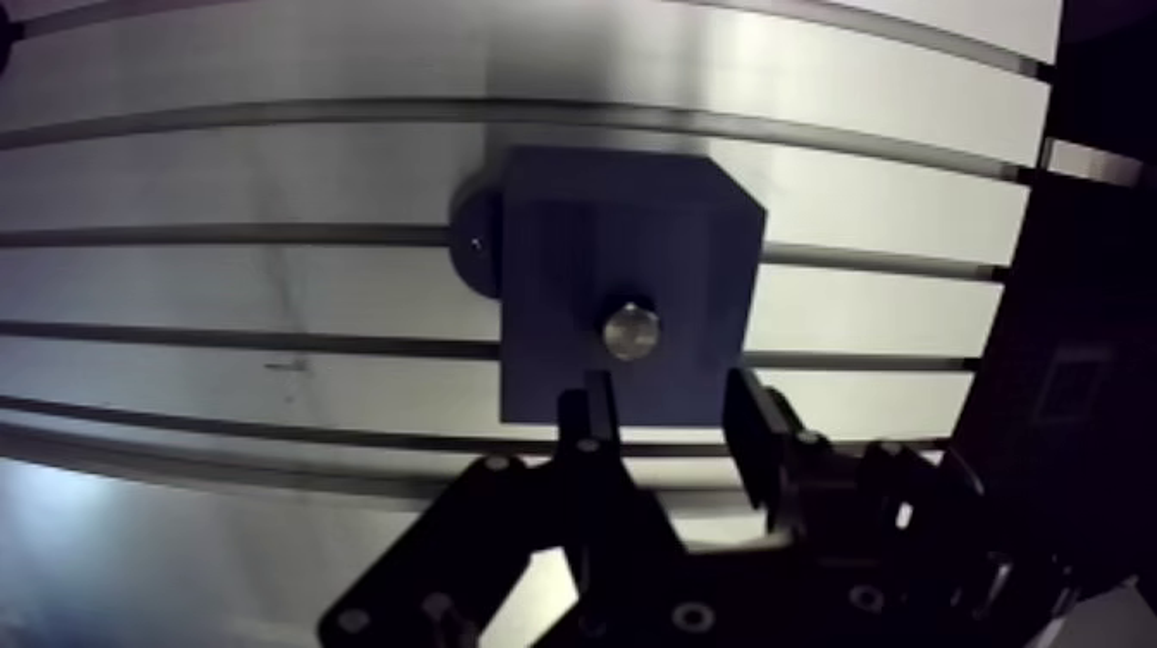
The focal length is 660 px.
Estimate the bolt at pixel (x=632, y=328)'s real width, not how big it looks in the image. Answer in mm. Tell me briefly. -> 17 mm wide.
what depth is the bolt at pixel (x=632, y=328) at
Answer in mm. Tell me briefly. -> The bolt at pixel (x=632, y=328) sits about 187 mm away.
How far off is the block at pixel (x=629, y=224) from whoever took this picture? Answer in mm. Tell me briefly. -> Roughly 179 mm from the viewpoint.
